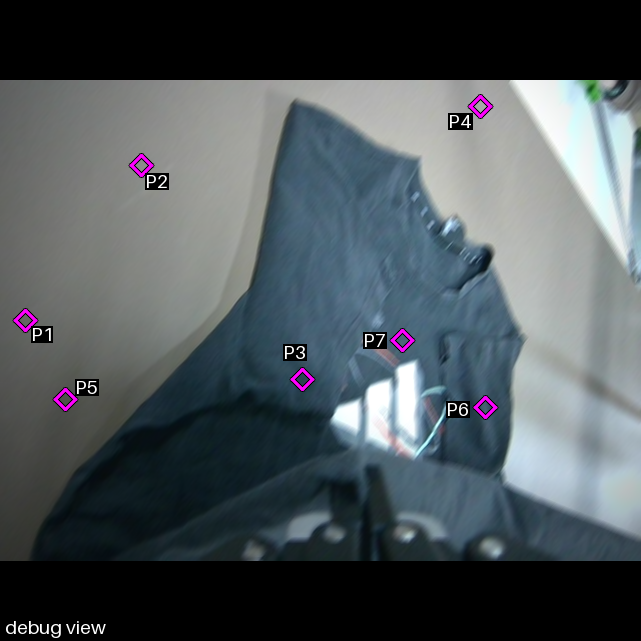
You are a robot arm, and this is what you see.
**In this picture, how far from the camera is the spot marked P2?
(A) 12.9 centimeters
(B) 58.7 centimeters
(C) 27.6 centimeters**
C

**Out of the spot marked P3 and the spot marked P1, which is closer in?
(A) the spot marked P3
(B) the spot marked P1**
B

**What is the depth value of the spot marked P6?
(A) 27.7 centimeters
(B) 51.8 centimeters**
B

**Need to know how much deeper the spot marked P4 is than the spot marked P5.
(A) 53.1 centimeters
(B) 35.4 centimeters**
B

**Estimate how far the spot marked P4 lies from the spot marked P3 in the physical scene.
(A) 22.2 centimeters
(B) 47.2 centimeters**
B

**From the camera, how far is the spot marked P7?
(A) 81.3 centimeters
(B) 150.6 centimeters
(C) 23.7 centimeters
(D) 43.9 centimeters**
D

